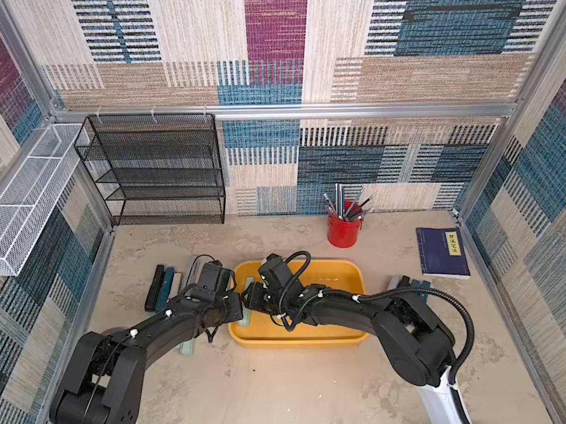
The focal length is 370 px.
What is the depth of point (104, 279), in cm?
109.7
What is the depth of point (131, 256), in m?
1.135
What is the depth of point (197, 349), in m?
0.942
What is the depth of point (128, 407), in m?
0.468
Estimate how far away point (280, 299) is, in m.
0.773
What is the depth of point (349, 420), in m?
0.829
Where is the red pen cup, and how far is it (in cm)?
(341, 233), 111.5 cm
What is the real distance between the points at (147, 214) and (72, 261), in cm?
28.6
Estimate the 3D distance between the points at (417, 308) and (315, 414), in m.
0.399
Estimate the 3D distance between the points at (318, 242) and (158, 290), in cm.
50.1
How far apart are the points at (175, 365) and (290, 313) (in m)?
0.359
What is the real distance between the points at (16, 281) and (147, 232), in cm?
43.6
